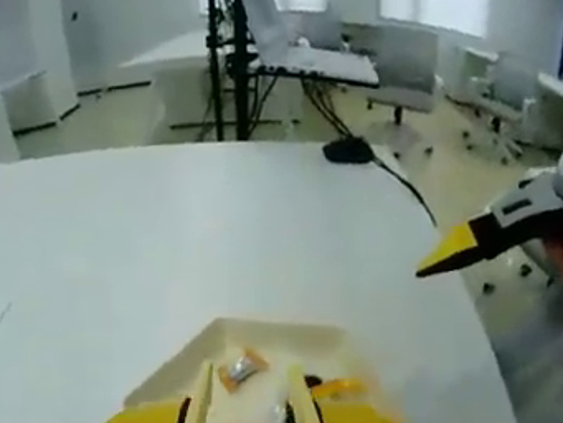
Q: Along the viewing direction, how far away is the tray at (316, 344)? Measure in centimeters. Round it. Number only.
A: 30
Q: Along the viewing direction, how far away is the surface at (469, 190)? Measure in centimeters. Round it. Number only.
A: 208
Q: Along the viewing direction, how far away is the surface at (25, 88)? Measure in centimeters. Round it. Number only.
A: 303
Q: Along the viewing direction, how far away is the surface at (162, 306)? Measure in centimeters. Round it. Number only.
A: 35
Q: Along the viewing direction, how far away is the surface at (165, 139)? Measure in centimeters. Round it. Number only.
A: 236
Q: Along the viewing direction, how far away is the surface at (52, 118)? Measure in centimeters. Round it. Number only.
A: 336
